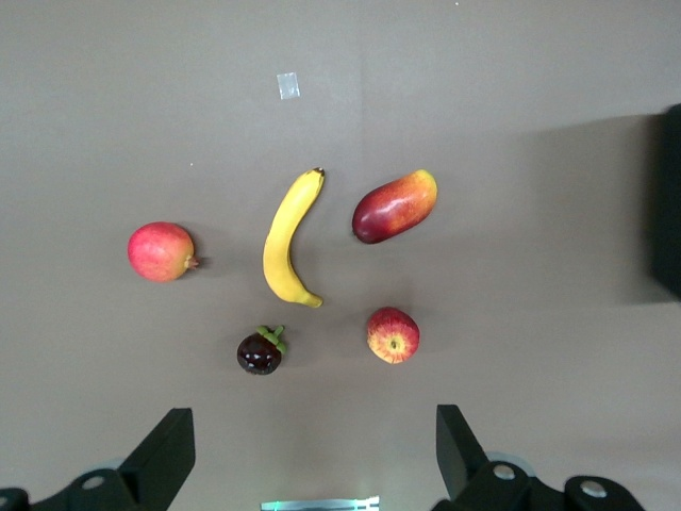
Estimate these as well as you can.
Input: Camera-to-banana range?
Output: 53.9 cm
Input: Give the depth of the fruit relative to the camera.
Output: 55.6 cm
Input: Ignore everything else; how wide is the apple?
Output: 7.5 cm
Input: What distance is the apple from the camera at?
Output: 54.0 cm
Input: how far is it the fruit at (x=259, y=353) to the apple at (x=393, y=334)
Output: 18.2 cm
